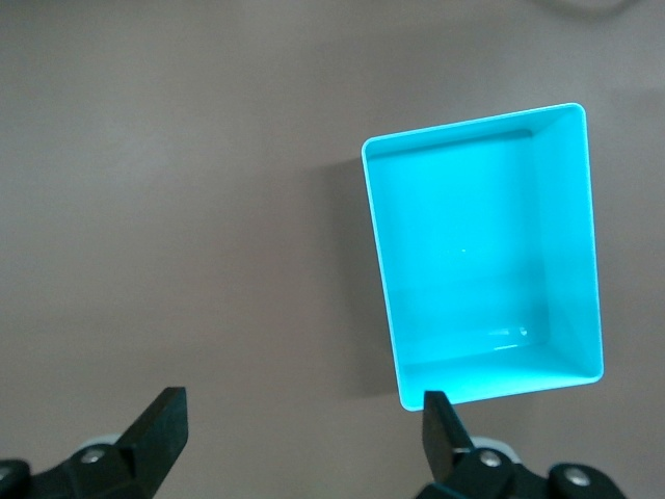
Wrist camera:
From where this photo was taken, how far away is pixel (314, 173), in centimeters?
About 53.5 centimeters.

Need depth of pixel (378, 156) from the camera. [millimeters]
About 529 millimeters.

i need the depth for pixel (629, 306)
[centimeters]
About 55.9 centimeters.

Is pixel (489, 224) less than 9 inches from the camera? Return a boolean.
False

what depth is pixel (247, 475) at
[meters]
About 0.603 meters.

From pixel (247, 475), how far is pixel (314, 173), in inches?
About 18.1 inches.

